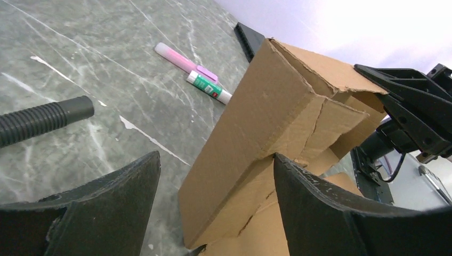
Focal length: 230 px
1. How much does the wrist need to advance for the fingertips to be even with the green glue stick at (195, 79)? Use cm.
Approx. 21.8cm.
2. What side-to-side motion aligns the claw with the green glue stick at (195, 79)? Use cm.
Left: 4.5cm.
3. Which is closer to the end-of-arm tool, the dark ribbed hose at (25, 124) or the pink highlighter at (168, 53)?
The dark ribbed hose.
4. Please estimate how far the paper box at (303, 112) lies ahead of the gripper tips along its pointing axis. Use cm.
Approx. 0.9cm.
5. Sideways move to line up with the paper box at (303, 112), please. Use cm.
Right: 5.0cm.
